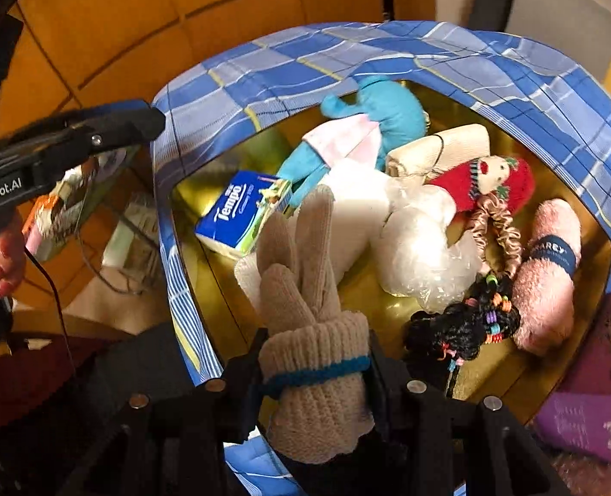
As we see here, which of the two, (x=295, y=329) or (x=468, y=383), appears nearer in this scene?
(x=295, y=329)

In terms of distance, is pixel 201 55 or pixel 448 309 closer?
pixel 448 309

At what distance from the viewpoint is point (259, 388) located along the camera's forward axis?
84 mm

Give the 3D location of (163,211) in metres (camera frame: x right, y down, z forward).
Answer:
(-0.164, -0.045, 0.274)

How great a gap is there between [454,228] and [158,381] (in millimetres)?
309

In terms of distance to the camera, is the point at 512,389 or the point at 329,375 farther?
the point at 512,389

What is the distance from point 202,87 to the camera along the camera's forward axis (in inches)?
17.61

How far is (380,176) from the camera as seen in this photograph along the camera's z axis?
0.18m

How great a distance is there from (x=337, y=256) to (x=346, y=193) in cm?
4.8

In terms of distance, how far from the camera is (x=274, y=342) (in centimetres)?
8.9

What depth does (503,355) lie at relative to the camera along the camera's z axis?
13.3cm

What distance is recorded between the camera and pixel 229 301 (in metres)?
0.19

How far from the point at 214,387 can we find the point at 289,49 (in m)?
0.64

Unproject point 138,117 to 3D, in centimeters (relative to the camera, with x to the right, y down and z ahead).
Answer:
(-8.5, -6.7, 10.2)

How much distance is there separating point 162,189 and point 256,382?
0.29 m

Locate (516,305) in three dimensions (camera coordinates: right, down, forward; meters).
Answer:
(0.133, 0.034, 0.125)

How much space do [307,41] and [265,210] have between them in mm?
548

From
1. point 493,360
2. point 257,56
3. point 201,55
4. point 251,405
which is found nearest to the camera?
point 251,405

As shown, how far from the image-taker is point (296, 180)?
0.22 m

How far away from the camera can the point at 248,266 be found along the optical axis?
132mm

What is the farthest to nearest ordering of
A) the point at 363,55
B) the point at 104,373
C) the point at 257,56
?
the point at 257,56 > the point at 363,55 > the point at 104,373

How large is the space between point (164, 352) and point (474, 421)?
0.892 ft

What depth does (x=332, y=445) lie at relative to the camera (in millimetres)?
73
